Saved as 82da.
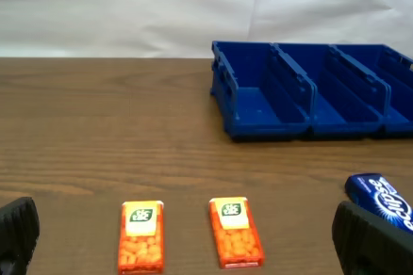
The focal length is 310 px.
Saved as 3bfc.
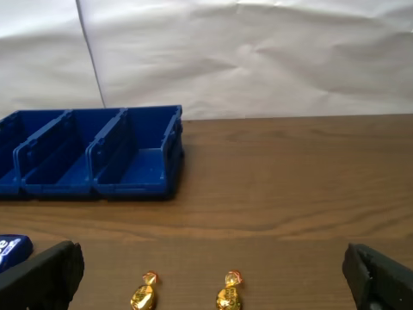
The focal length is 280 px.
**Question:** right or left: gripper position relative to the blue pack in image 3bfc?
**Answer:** right

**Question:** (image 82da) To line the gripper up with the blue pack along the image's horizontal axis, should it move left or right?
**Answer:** right

